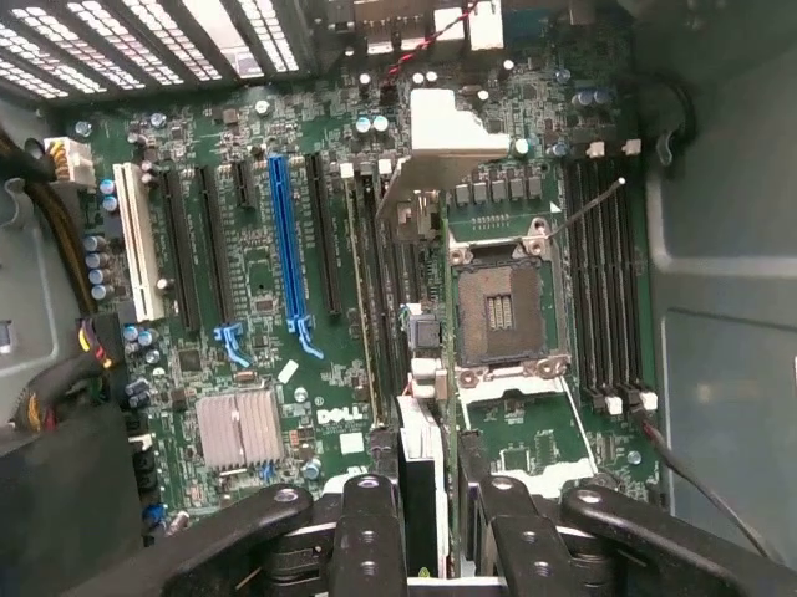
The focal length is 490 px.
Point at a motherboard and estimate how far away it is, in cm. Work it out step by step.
Position in the image: (280, 311)
Edge pixels: (124, 330), (645, 255)
Apparent size = √((645 − 124)² + (330 − 255)²) = 526 px
Physical size ≈ 30.3 cm
Depth = focal length × physical size / apparent size = 490 × 30.3 / 526 = 28.2 cm
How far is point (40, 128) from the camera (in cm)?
26.1
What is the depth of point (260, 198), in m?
0.277
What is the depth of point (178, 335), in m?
0.283
